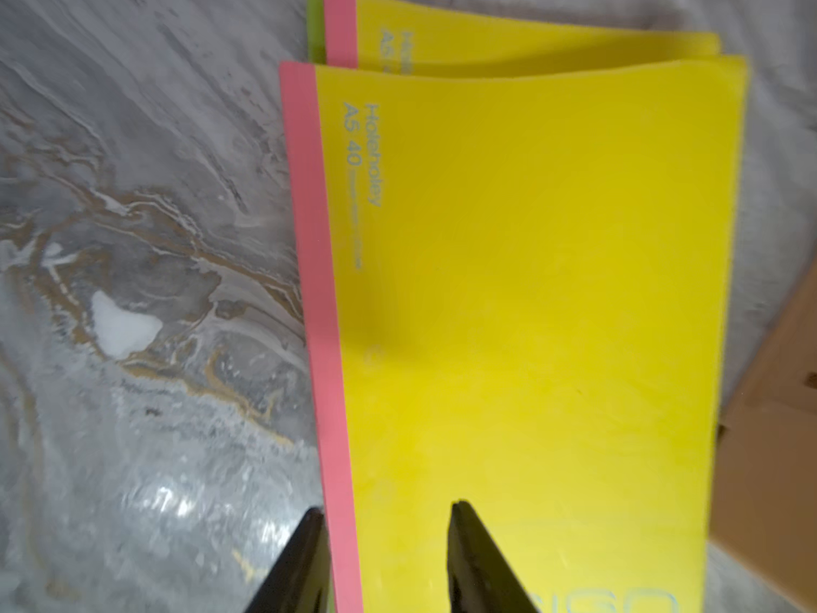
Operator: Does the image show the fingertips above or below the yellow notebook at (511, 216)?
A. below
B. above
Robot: A.
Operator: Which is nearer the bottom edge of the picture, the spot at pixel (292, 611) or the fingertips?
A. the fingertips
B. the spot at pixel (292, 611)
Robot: B.
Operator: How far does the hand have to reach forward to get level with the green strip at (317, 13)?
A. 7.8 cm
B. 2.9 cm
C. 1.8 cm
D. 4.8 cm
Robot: A.
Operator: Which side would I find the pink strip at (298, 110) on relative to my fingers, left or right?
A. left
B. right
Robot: A.
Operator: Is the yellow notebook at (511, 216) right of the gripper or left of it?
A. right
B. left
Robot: A.
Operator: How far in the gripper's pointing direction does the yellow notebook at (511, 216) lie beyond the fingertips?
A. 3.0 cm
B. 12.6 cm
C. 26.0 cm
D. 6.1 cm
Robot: D.
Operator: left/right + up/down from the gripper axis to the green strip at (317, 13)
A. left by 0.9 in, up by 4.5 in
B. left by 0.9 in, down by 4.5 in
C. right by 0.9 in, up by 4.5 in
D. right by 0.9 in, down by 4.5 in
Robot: A.
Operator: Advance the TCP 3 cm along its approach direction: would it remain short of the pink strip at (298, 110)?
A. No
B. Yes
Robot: B.
